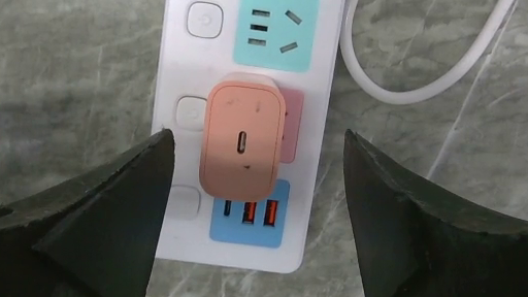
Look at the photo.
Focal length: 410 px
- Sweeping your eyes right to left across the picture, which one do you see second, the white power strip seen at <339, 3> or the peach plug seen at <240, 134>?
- the peach plug
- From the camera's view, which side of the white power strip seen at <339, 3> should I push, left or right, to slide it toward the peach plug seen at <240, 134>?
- right
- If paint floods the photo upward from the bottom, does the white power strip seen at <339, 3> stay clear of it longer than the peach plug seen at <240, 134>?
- yes
